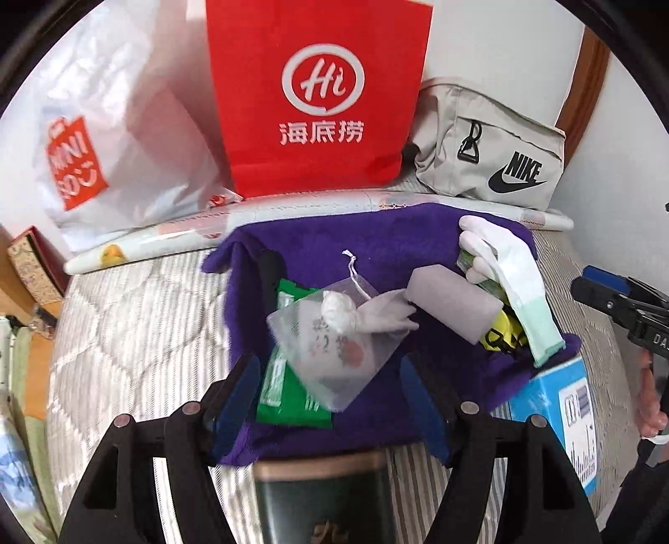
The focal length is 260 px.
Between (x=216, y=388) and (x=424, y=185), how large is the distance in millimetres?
393

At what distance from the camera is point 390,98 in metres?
0.223

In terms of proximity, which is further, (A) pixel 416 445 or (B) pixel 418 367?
(A) pixel 416 445

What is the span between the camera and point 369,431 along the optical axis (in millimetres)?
167

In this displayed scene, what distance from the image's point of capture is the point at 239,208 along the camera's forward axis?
252 mm

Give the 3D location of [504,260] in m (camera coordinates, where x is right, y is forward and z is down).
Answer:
(0.161, 0.197, -0.028)

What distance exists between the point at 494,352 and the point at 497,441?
0.605 feet

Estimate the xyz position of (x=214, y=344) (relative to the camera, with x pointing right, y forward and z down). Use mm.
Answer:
(-106, 214, 49)

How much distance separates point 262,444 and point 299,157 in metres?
0.292

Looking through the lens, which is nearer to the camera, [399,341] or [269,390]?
[269,390]

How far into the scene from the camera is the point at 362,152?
28.3 cm

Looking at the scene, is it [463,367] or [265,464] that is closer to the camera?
[265,464]

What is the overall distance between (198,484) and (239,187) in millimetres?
326

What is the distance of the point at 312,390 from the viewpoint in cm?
17.7

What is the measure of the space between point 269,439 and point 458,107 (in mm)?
416

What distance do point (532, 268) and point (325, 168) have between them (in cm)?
26.1

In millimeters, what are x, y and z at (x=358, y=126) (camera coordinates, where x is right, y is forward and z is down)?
(32, 251, -188)

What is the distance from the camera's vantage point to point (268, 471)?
115mm

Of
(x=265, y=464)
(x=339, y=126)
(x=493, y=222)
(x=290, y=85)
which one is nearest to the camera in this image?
(x=265, y=464)

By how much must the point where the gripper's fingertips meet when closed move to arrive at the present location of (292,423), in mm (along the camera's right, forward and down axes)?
(-27, 32, 59)

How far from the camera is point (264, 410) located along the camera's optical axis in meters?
0.163

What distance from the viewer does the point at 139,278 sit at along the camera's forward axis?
24.1 cm

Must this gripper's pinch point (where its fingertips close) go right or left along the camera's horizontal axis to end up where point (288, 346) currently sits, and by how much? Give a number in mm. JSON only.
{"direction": "left", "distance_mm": 31}

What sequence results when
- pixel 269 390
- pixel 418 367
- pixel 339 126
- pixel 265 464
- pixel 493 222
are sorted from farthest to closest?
pixel 493 222, pixel 339 126, pixel 269 390, pixel 265 464, pixel 418 367

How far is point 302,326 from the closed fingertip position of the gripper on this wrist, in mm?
72

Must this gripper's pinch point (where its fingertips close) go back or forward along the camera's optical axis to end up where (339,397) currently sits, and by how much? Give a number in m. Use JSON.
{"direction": "forward", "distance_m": 0.050}

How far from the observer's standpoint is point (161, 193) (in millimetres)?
219
